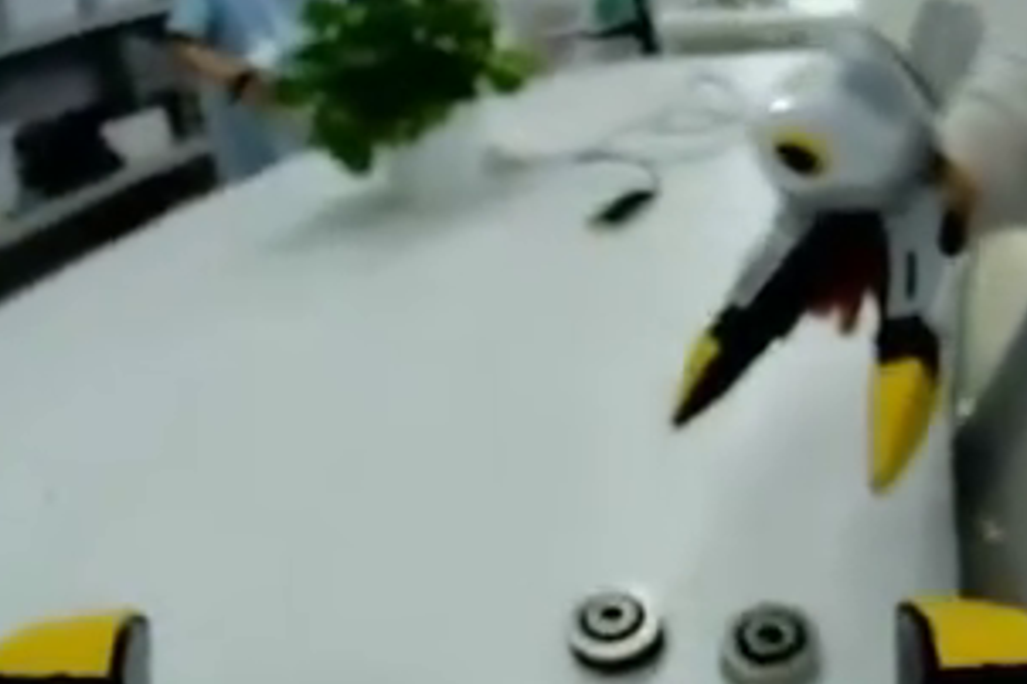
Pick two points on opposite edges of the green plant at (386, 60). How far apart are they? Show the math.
True size ≈ 28.1 cm
Edges: (300, 108), (491, 4)
Size in the image = √((491 − 300)² + (108 − 4)²) = 217 px
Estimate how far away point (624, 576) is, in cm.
32.8
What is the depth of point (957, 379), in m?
0.423
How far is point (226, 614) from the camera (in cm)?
33.6
